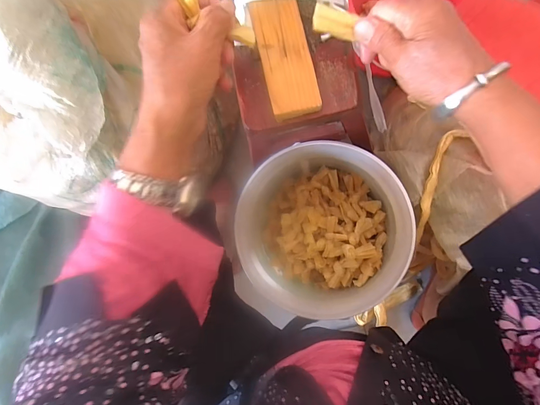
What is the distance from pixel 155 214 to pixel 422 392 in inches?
10.76

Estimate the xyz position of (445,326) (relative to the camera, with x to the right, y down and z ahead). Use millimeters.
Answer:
(346, 244, 597)

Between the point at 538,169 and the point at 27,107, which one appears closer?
the point at 538,169

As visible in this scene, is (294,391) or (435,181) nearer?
(294,391)

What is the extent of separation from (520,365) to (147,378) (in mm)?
281

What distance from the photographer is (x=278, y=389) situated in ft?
0.919

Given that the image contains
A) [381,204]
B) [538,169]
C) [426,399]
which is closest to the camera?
[538,169]

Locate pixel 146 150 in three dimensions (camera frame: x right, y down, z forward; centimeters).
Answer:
(-8.9, -3.7, 21.6)

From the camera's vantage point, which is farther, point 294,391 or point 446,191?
point 446,191

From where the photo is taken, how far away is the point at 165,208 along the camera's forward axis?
230 mm

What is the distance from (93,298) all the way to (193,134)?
137mm

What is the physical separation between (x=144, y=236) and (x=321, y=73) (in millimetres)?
218

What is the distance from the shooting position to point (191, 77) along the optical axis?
21.5 centimetres

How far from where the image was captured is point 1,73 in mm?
330

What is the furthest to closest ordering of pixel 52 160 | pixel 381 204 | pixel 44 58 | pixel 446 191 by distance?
pixel 381 204, pixel 446 191, pixel 52 160, pixel 44 58

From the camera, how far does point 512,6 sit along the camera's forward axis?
46.8cm

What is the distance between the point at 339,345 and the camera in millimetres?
314

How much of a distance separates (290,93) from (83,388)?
270 millimetres

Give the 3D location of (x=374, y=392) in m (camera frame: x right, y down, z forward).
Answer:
(0.089, 0.163, 0.259)

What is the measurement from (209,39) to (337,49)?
5.19 inches

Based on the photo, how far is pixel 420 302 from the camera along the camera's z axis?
61.5cm

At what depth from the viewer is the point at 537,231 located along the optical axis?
0.203 m

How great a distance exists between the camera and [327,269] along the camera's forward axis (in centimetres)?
54.2
